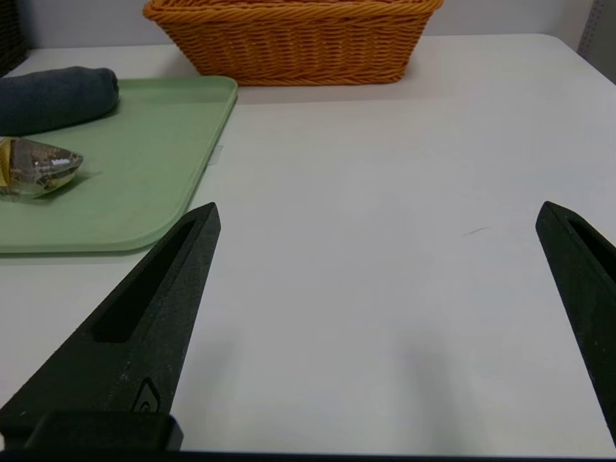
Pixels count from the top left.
The depth of the spot at pixel (434,437) is 17 cm.
The depth of the spot at pixel (8,93) is 38 cm.
The depth of the spot at pixel (421,360) is 20 cm.
The depth of the spot at pixel (63,210) is 31 cm.
